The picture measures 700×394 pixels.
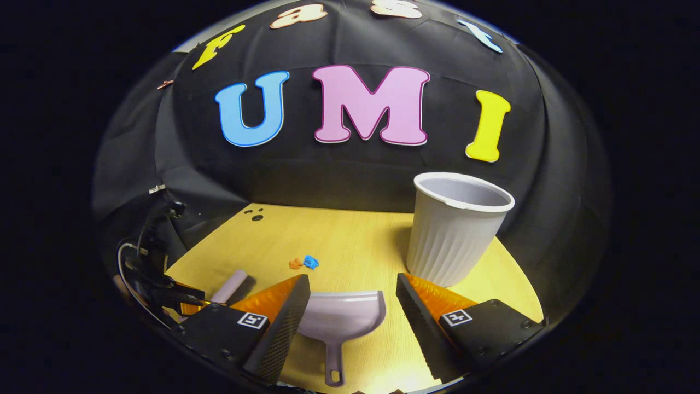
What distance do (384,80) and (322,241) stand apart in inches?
23.69

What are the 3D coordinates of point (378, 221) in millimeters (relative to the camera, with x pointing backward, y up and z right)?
(-628, -82, 102)

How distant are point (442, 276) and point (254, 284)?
434mm

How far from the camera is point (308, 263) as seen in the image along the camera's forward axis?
405 mm

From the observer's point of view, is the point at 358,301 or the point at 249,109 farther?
the point at 249,109

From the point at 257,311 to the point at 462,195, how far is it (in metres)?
0.49

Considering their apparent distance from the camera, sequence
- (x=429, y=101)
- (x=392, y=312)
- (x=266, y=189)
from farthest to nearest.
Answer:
(x=266, y=189)
(x=429, y=101)
(x=392, y=312)

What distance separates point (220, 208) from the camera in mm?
673

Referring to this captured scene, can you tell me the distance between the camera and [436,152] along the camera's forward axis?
1.715 feet

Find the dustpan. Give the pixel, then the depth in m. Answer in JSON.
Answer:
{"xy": [340, 317], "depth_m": 0.269}

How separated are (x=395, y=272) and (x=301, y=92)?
0.67 m

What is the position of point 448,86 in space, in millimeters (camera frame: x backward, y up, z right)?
(-384, 429, 321)

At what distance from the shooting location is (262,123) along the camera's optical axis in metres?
0.50

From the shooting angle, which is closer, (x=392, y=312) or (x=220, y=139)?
(x=392, y=312)

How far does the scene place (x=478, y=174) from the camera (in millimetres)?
536

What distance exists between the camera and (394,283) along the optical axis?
1.163 feet

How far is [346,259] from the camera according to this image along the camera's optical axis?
0.44m

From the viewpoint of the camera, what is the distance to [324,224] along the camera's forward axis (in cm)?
61.1
